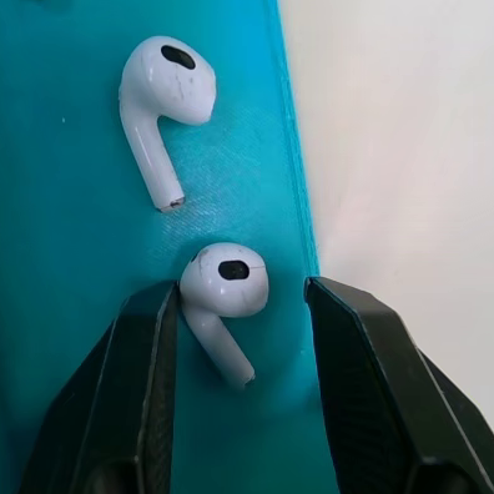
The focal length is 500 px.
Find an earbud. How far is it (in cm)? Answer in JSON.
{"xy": [223, 290], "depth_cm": 9.4}
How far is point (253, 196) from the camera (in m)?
0.110
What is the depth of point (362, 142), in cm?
12.6
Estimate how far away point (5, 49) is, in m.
0.096
